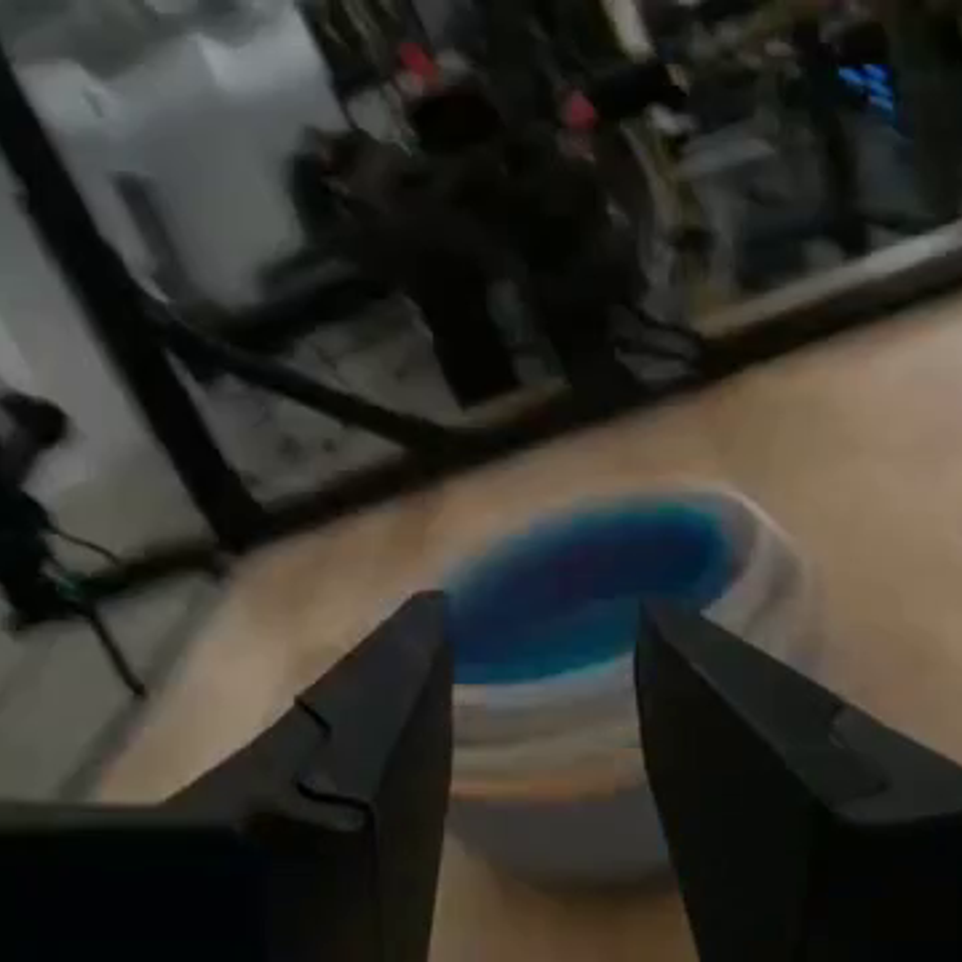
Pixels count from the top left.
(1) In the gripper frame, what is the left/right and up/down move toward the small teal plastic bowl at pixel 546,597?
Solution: right 3.4 centimetres, then down 13.0 centimetres
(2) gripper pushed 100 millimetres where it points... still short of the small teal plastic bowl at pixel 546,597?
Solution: yes
